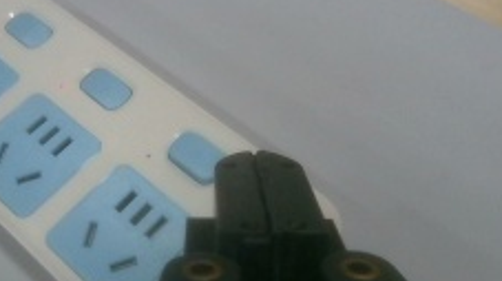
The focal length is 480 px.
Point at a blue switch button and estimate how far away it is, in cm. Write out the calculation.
Position in the image: (193, 153)
Edge pixels: (186, 170), (207, 142)
Apparent span = √((207 − 186)² + (170 − 142)²) = 35 px
Physical span ≈ 1.2 cm
Depth = focal length × physical span ÷ apparent span = 480 × 1.2 ÷ 35 = 16.5 cm
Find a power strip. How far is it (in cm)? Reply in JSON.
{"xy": [76, 144], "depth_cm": 15.5}
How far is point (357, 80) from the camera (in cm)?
20.1
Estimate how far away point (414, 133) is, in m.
0.190
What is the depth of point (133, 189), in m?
0.148
